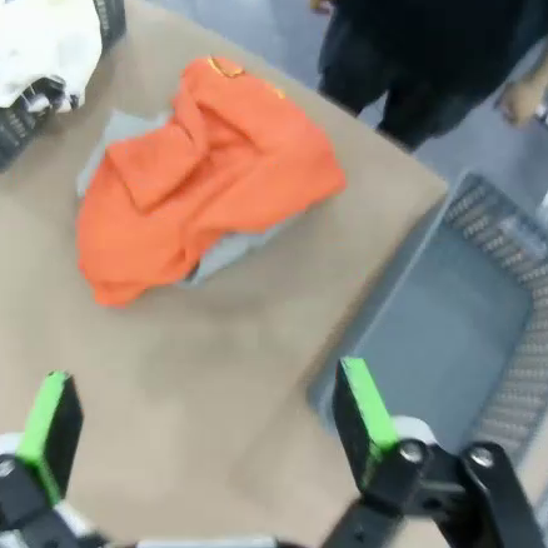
Operator: how big is the orange garment at pixel x=202, y=188 lengthwise
Round it. Reply in plain English.
Robot: It's 0.28 m long.
Operator: Width across the orange garment at pixel x=202, y=188, please. Round it. Reply in plain English.
Robot: It measures about 0.17 m.
Operator: Estimate, in the real 3D scene, the distance from the grey garment at pixel x=244, y=248 to the orange garment at pixel x=202, y=188. Round it. Reply in plain English.
Robot: My estimate is 0.08 m.
Operator: depth of the orange garment at pixel x=202, y=188
Round it. Reply in plain English.
Robot: I'd say 0.46 m.
